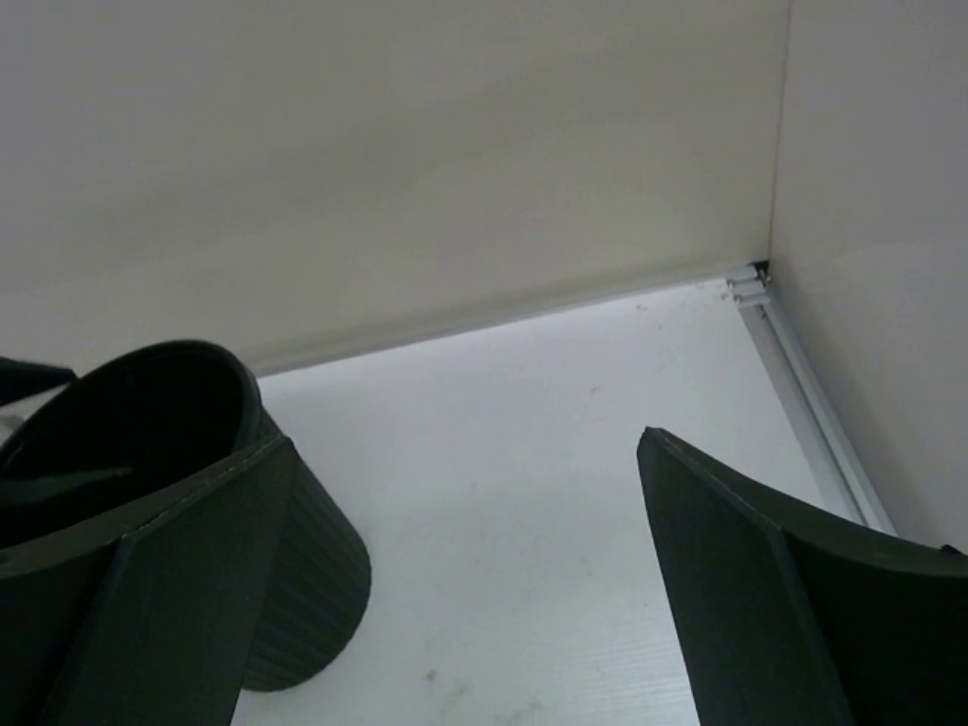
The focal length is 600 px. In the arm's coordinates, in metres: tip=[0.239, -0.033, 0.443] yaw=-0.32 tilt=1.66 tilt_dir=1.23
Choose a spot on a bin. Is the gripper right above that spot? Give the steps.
Bin: pixel (303, 575)
Spot straight below the gripper: below the image
Gap right in the image ≈ -0.230 m
Gap up in the image ≈ 0.131 m
Image right, in the arm's axes = (cos(yaw), sin(yaw)) = (cos(-0.32), sin(-0.32)) = (0.949, -0.315)
Image up, in the arm's axes = (-sin(yaw), cos(yaw)) = (0.315, 0.949)
Move = gap right * image right + gap up * image up = -0.230 * (0.949, -0.315) + 0.131 * (0.315, 0.949) = (-0.177, 0.197) m
Target = tip + move = (0.239, -0.033) + (-0.177, 0.197) = (0.062, 0.164) m
Length of the move = sqrt((-0.177)^2 + 0.197^2) = 0.265 m
Lined up (within 0.02 m)? 0.265 >= 0.02, so no
